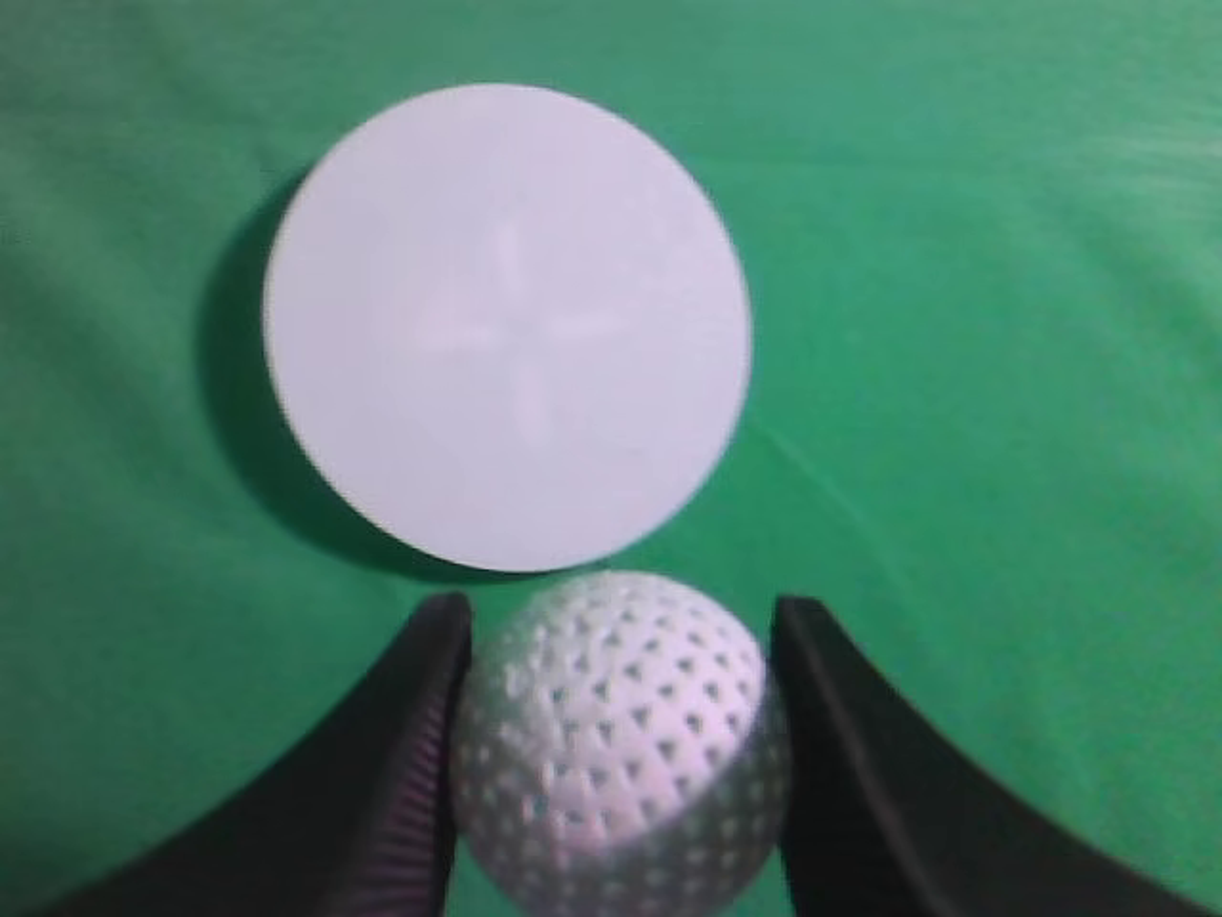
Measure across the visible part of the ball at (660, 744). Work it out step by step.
True size ~ 3.5 cm
Opposite edges: (453, 744), (787, 744)
Apparent size = 787 - 453 = 334 px
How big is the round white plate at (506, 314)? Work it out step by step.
True size ~ 12.5 cm
Opposite edges: (331, 151), (684, 503)
Apparent size = sqrt((684 - 331)**2 + (503 - 151)**2) = 499 px
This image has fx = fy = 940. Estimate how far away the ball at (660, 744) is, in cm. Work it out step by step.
Distance from the camera = focal length * true size / apparent size = 940 * 3.5 / 334 = 9.9 cm
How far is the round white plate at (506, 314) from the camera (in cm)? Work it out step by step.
Distance from the camera = focal length * true size / apparent size = 940 * 12.5 / 499 = 23.5 cm
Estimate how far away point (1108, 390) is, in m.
0.254
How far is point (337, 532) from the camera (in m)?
0.246
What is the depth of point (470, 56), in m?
0.250
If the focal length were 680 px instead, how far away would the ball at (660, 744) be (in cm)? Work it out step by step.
Distance from the camera = focal length * true size / apparent size = 680 * 3.5 / 334 = 7.1 cm
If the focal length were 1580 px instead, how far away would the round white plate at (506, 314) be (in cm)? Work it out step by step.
Distance from the camera = focal length * true size / apparent size = 1580 * 12.5 / 499 = 39.6 cm
